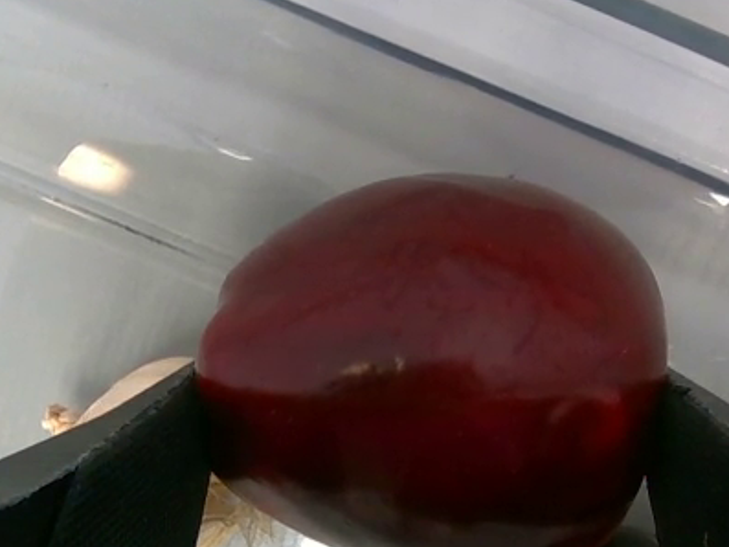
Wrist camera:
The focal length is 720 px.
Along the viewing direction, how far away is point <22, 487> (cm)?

8.2

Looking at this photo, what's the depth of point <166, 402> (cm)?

11.8

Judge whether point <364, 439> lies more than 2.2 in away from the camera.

yes

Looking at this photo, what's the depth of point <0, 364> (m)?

0.196

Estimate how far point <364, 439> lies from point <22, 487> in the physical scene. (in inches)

1.9

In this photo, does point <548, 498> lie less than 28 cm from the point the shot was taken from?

yes

